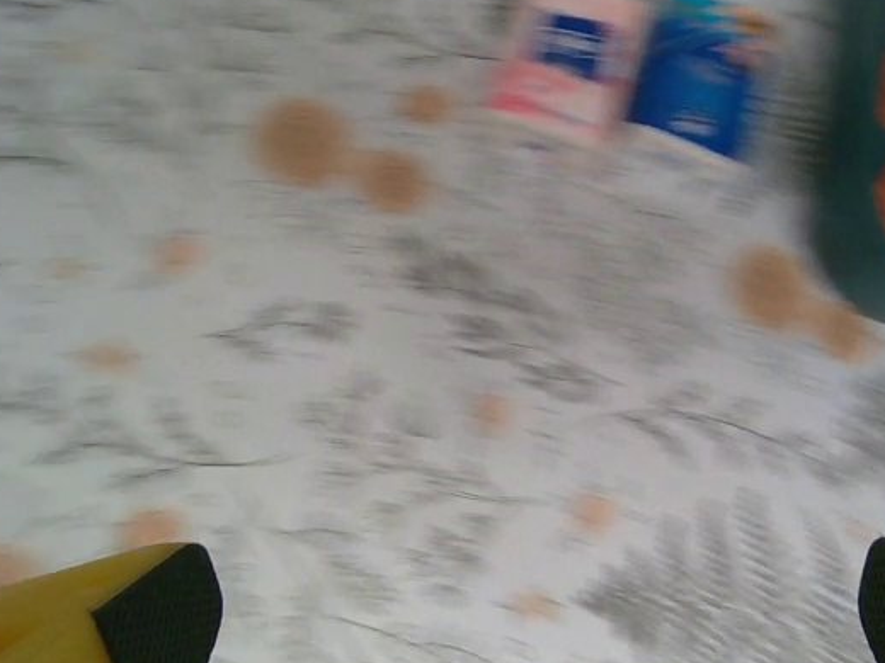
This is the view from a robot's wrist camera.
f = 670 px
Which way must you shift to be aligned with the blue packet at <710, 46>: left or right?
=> I'm going with right.
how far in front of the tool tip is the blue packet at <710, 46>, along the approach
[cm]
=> 24.3 centimetres.
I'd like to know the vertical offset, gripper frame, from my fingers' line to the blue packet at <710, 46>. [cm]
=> It's 5.7 centimetres up.
